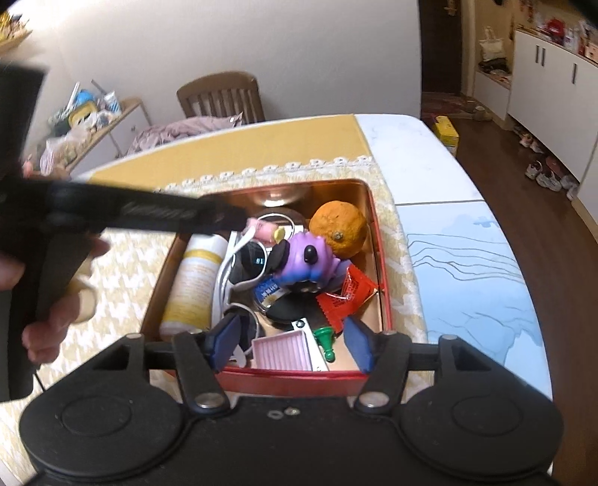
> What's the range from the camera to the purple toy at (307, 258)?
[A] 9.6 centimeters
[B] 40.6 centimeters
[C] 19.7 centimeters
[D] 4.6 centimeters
[C] 19.7 centimeters
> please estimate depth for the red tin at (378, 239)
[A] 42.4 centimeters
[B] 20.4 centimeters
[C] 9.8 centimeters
[B] 20.4 centimeters
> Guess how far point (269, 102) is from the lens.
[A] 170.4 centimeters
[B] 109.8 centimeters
[B] 109.8 centimeters
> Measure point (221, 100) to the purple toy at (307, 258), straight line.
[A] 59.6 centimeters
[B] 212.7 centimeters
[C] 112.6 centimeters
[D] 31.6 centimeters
[C] 112.6 centimeters
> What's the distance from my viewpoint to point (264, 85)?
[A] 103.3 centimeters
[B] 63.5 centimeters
[A] 103.3 centimeters
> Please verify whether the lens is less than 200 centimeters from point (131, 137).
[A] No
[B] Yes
[B] Yes
